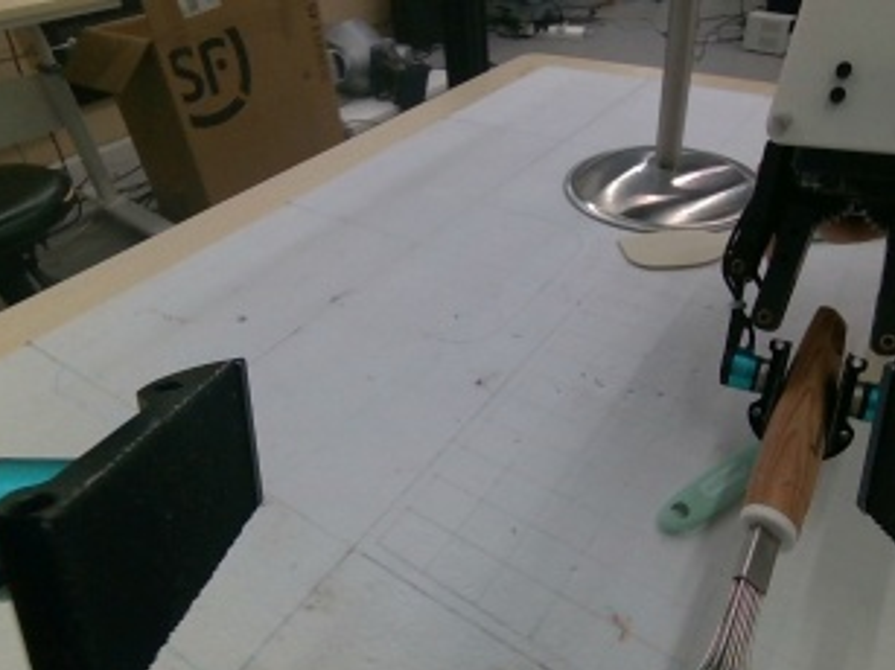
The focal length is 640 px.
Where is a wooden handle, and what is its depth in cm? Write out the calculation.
Location: (794, 438)
Endpoints: (773, 416), (826, 432)
Size in the image = √((826 - 773)² + (432 - 416)²) = 55 px
Real size ≈ 1.9 cm
Distance from the camera = focal length · real size / size in the image = 640 · 1.9 / 55 = 22.1 cm
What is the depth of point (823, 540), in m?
0.241
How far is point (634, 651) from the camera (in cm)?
21.2
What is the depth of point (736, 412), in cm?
29.5
